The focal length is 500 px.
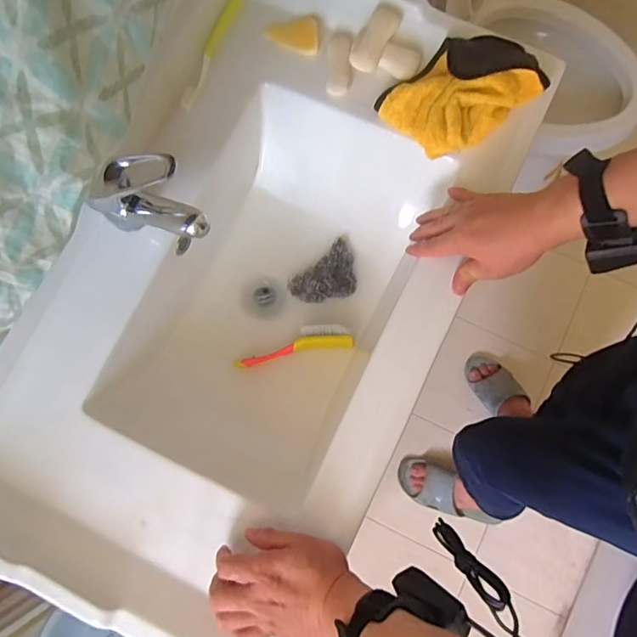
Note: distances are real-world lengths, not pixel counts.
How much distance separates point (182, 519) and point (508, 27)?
4.161ft

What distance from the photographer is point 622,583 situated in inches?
44.91

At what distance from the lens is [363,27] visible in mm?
651

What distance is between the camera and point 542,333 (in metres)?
1.387

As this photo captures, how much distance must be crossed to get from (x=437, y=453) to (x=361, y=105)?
983 millimetres

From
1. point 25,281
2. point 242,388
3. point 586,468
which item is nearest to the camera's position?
point 25,281

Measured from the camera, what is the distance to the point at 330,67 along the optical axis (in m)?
0.631

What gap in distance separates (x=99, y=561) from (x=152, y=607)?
2.95 inches

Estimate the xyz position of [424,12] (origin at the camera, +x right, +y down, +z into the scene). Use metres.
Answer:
(0.134, -0.388, 0.628)

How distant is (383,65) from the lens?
0.627 metres

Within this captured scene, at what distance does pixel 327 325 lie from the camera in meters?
0.688

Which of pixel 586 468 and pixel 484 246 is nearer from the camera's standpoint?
pixel 484 246

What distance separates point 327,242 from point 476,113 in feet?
0.870

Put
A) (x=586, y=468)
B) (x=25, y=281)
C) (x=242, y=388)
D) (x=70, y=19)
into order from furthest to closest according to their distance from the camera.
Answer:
(x=242, y=388)
(x=586, y=468)
(x=25, y=281)
(x=70, y=19)

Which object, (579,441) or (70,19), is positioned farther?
(579,441)

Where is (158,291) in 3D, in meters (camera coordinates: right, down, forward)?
(-0.220, -0.037, 0.679)

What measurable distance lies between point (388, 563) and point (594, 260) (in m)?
1.066

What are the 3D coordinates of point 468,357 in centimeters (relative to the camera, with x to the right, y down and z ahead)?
(42.3, 10.9, 139.8)

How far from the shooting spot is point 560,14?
1.157m

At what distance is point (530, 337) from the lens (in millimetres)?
1393

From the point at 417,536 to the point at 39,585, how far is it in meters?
1.019

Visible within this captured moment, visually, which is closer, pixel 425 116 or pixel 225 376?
pixel 425 116

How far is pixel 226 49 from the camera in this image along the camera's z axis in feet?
2.104
